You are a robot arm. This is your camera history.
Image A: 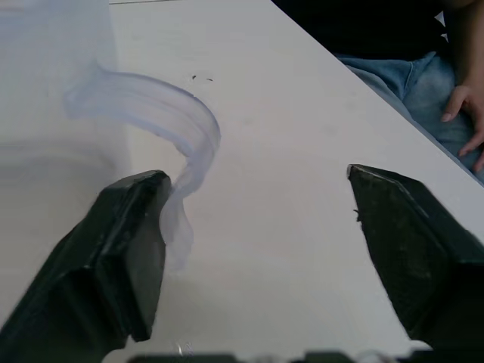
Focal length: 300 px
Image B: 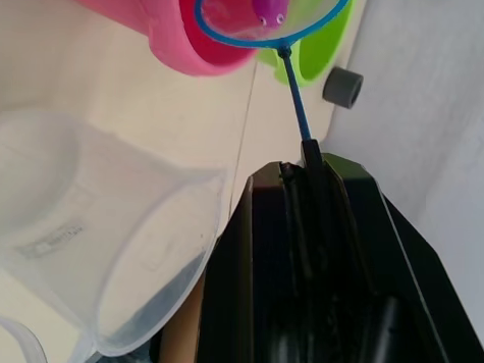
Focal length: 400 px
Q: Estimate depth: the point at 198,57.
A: 17.5 centimeters.
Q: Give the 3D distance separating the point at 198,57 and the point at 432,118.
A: 69.9 centimeters.
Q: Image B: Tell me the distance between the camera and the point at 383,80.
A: 76.1 centimeters.
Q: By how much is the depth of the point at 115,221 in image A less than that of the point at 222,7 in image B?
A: 9.3 centimeters.
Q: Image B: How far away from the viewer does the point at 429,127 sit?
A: 76.1 centimeters.
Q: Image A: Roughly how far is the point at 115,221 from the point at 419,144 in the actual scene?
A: 24.9 centimeters.
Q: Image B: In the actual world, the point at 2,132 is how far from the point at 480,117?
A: 75.7 centimeters.
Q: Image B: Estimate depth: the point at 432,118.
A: 75.0 centimeters.
